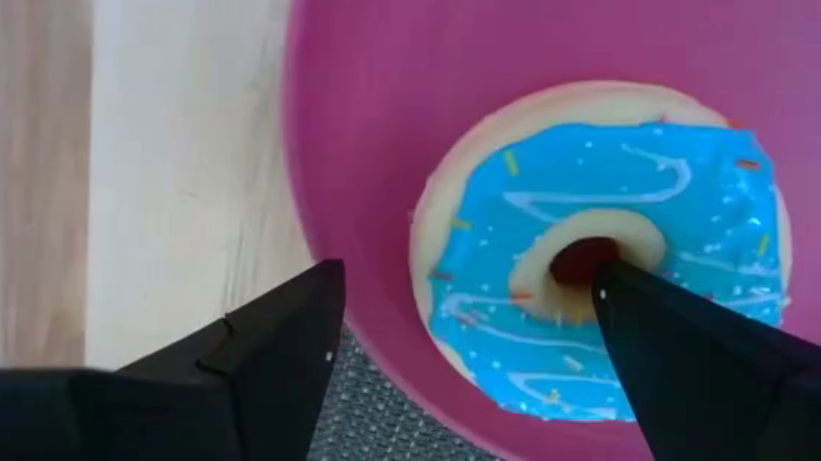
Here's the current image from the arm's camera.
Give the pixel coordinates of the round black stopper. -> not in this picture
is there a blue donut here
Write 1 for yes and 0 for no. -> 1
